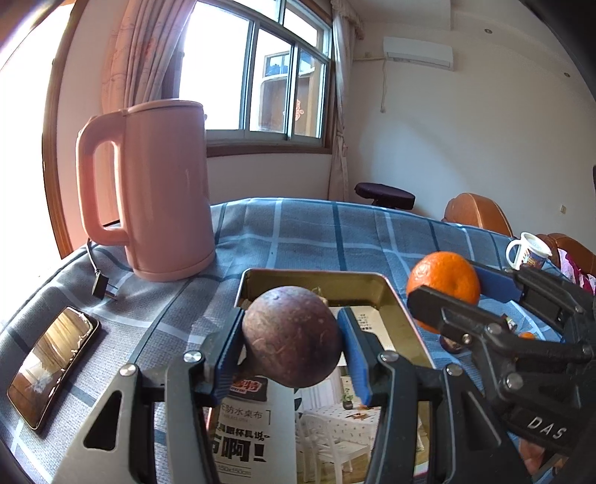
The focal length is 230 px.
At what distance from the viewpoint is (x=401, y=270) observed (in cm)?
31.9

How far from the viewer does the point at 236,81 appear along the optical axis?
109.1cm

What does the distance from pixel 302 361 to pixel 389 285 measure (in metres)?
0.162

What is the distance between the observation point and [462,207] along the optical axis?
1.355m

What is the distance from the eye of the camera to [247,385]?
6.07 inches

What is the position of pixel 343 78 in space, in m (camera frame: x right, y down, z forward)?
(0.519, -1.751, 1.721)

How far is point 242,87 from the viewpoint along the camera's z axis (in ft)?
3.734

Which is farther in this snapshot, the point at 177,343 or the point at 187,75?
the point at 187,75

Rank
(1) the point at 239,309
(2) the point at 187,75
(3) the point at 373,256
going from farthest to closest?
1. (2) the point at 187,75
2. (3) the point at 373,256
3. (1) the point at 239,309

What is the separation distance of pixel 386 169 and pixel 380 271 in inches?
92.83

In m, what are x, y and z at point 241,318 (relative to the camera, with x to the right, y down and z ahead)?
(-0.024, 0.030, 0.105)

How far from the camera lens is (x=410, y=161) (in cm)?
207.7

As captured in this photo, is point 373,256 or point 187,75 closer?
point 373,256

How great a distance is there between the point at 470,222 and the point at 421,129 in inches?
52.71

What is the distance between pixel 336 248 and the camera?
0.358 m

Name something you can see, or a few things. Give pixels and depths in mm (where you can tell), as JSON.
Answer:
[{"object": "table", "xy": [335, 238], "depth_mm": 370}, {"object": "metal tray", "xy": [402, 320], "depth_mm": 181}, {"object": "pink kettle", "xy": [164, 190], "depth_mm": 237}, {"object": "mug", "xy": [529, 253]}, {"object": "phone", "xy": [52, 367]}]

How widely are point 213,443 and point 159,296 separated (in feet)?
0.616

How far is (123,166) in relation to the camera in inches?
7.84
